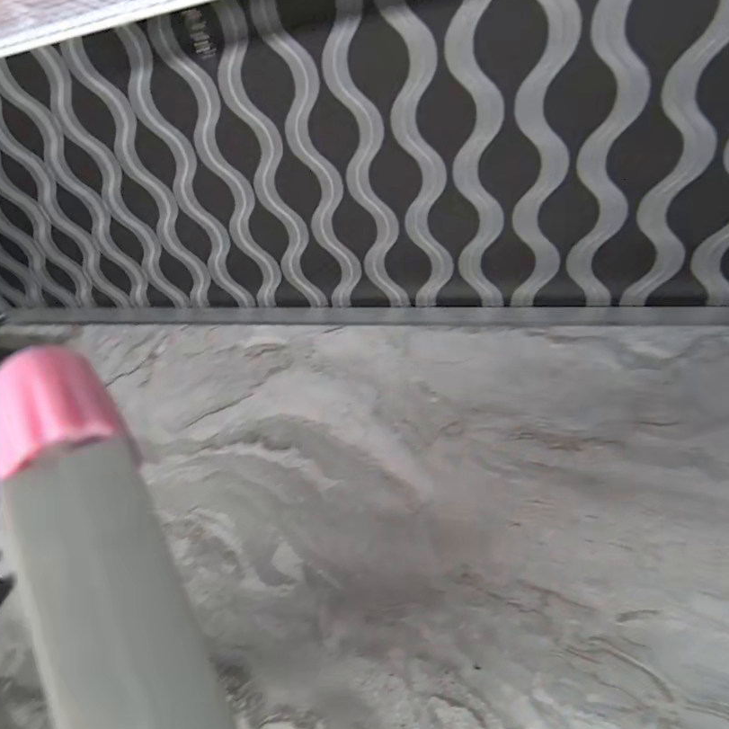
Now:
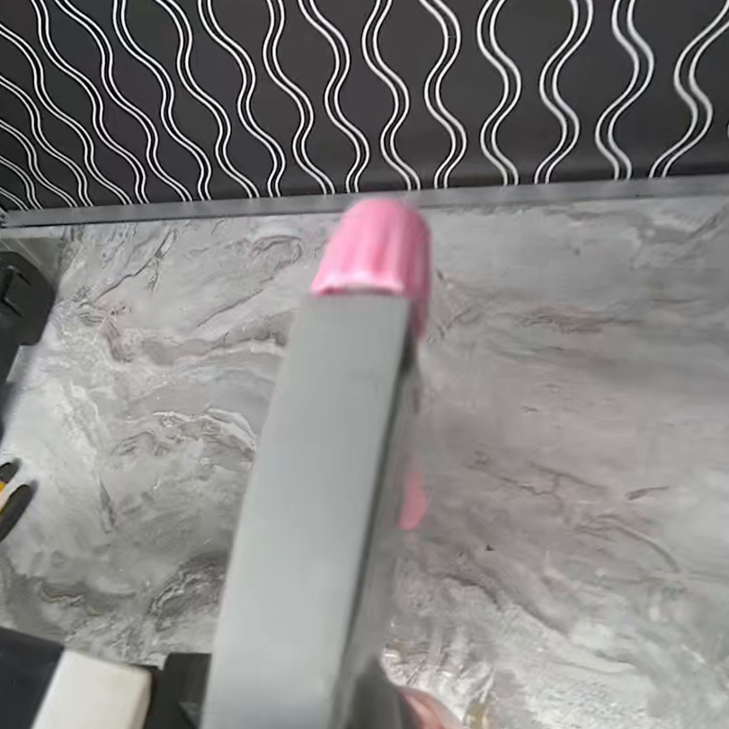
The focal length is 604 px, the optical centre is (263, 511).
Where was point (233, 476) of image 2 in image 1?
[215, 579]
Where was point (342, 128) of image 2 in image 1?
[330, 249]
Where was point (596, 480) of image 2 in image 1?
[584, 600]
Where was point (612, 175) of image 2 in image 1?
[587, 303]
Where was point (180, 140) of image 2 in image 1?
[176, 254]
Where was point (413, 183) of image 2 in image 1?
[398, 301]
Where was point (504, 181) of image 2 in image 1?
[485, 303]
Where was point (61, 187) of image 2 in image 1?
[62, 289]
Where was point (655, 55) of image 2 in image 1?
[627, 199]
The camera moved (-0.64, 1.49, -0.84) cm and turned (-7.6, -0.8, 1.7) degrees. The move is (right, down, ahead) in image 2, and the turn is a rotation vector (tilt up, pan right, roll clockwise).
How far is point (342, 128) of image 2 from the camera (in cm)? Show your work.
Match in image 1: (330, 249)
Lens distortion: small, but non-square pixels can throw off triangulation
Depth by eye: about 51.4 cm
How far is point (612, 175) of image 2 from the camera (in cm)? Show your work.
Match in image 1: (587, 303)
Lens distortion: small, but non-square pixels can throw off triangulation
Depth by eye: about 47.0 cm
